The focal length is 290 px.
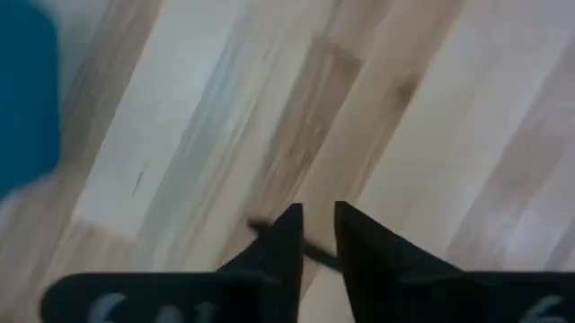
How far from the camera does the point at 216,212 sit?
0.204 m

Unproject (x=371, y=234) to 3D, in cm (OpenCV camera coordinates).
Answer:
(2.1, 1.9, 7.7)

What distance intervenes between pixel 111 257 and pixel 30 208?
0.060m

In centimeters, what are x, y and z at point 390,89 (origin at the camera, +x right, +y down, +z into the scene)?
(7.1, -5.3, 20.5)

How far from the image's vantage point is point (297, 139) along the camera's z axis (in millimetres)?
203

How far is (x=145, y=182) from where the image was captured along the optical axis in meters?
0.195

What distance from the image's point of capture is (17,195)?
7.32 inches

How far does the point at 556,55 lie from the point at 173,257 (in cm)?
31.9

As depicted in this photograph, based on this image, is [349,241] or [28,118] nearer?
[349,241]

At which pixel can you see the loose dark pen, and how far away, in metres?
(315, 253), 0.219 metres

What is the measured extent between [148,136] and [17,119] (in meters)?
0.064

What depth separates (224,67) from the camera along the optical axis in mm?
189

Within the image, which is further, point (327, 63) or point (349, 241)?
point (327, 63)

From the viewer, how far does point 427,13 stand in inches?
7.85

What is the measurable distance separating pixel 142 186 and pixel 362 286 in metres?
0.170

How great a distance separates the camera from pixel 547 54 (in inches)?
8.47

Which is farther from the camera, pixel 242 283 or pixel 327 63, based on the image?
pixel 327 63

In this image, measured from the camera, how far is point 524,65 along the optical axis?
0.214m
